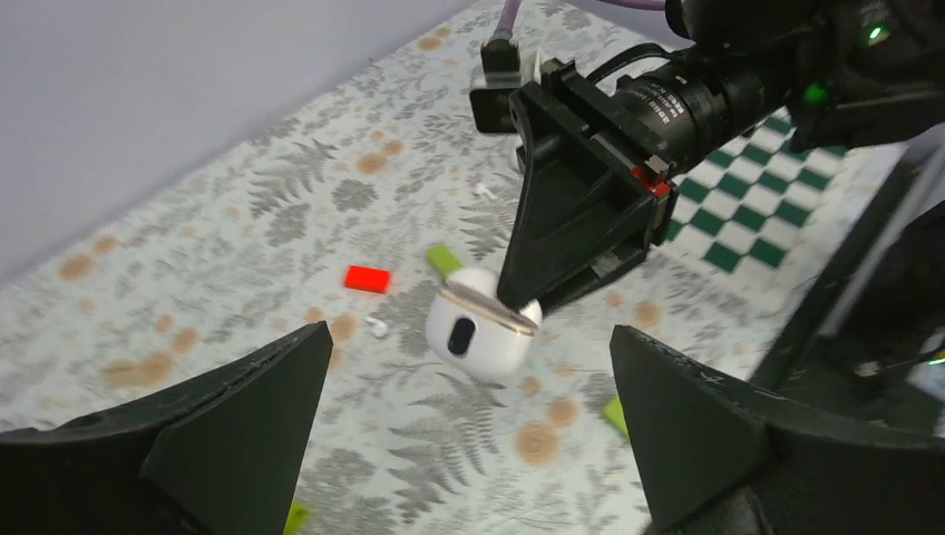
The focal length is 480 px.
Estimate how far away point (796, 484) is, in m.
0.06
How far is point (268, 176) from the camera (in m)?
0.66
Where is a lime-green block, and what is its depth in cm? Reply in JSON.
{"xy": [441, 256], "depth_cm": 55.9}
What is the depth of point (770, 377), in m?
0.48
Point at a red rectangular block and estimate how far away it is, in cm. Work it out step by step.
Location: (366, 279)
Edge pixels: (346, 275), (388, 283)
Span in pixels = sqrt((388 - 346)**2 + (283 - 275)**2) = 43 px
Physical span ~ 5.1 cm
Distance from the camera = focal length * physical span / span in pixels = 480 * 5.1 / 43 = 56.9 cm
